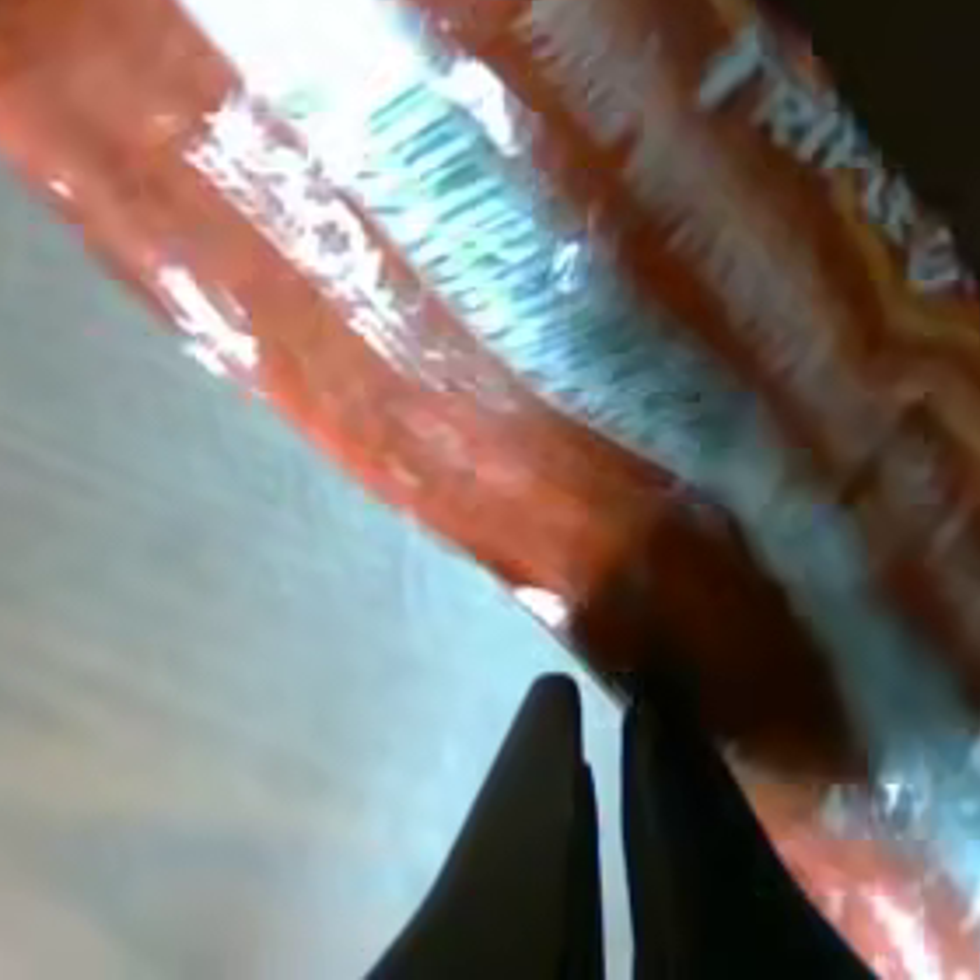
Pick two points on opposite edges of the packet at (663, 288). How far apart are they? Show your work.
Actual size ≈ 4.3 cm
Opposite edges: (417, 516), (852, 115)
Size in the image = √((852 - 417)² + (516 - 115)²) = 592 px
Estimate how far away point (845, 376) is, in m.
0.075
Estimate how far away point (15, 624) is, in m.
0.135
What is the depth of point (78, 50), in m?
0.071
